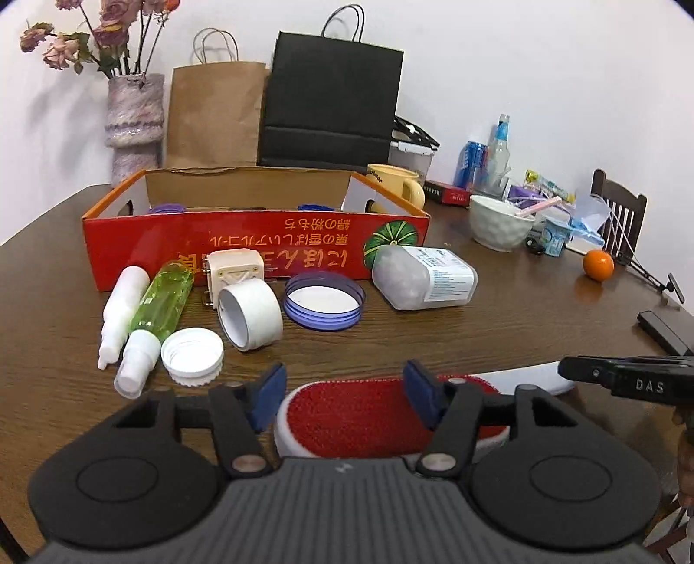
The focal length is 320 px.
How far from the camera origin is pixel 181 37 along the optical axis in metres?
0.465

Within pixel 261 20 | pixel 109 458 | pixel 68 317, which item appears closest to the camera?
pixel 109 458

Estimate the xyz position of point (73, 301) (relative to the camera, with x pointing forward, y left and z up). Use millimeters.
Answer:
(214, 243, -10)

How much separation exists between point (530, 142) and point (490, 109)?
0.172 meters

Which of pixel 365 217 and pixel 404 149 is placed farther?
pixel 404 149

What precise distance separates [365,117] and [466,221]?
285mm

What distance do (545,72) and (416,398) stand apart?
3.347ft

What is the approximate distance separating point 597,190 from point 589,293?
2.188 feet

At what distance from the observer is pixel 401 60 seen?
51.0 cm

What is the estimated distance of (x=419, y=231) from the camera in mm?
311

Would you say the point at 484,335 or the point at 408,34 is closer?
the point at 484,335

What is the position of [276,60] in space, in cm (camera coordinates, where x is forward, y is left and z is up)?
(47.6, 12.5, 42.1)

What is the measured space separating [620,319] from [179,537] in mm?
528

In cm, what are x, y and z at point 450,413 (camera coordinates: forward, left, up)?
(8.1, -2.9, -3.4)

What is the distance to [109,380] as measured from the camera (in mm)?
160

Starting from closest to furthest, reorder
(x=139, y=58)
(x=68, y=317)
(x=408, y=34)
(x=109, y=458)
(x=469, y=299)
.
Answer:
(x=109, y=458)
(x=68, y=317)
(x=469, y=299)
(x=139, y=58)
(x=408, y=34)

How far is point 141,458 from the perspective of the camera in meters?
0.053

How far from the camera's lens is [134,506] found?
0.128 feet

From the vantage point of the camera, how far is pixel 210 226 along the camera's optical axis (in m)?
0.239

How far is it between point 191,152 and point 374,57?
404 millimetres

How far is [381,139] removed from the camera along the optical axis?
0.589 metres

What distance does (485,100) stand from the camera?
680 millimetres

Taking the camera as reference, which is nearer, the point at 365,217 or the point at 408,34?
the point at 365,217
